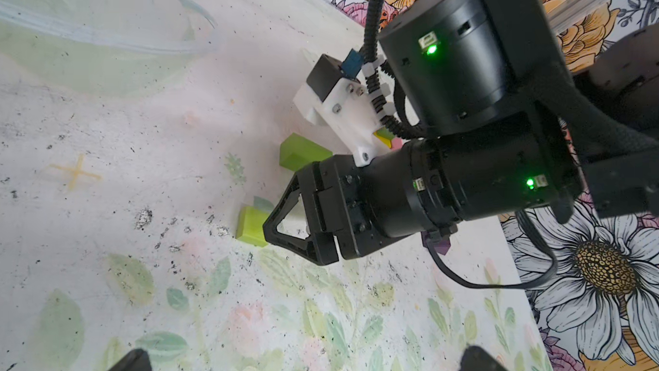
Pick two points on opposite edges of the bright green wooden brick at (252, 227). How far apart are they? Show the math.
True span ~ 3.2 cm
Edges: (250, 243), (256, 209)
Span in the image = sqrt((256 - 250)**2 + (243 - 209)**2) = 35 px
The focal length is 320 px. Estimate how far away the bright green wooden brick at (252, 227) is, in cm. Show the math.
Distance = focal length * true span / span in the image = 320 * 3.2 / 35 = 29.3 cm
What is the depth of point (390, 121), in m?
0.23
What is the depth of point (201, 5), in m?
0.41
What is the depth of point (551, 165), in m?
0.16
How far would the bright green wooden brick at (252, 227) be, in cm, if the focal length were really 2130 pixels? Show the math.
Distance = focal length * true span / span in the image = 2130 * 3.2 / 35 = 194.7 cm
